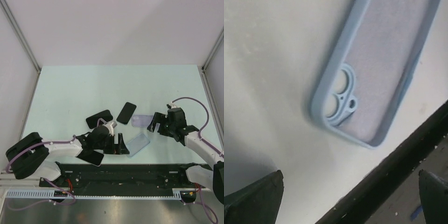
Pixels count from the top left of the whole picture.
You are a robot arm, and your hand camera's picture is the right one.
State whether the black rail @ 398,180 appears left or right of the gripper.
Right.
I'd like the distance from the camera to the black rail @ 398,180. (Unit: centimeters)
25.1 centimeters.
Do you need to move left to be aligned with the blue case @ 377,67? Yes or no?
No.
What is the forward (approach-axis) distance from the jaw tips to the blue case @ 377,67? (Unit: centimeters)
8.0 centimeters.
